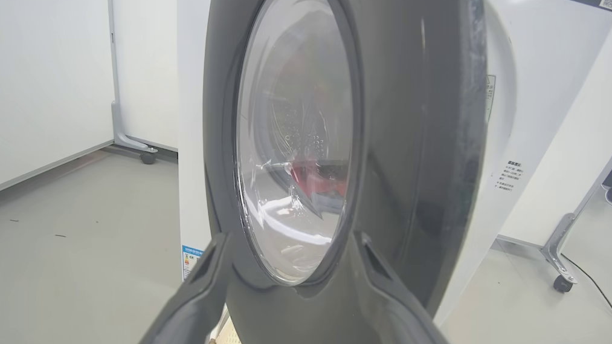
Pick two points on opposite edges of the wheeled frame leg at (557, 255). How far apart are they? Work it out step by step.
Real size ≈ 24.1 cm
Edges: (557, 224), (559, 290)
Size in the image = sqrt((559 - 557)^2 + (290 - 224)^2) = 66 px
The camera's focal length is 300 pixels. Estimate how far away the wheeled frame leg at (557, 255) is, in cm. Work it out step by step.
Distance from the camera = focal length * real size / size in the image = 300 * 24.1 / 66 = 109.5 cm
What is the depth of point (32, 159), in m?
0.932
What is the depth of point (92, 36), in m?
0.993
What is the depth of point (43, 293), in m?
0.629
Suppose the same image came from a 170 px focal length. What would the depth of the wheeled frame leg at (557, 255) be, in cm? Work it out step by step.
Distance from the camera = focal length * real size / size in the image = 170 * 24.1 / 66 = 62.1 cm
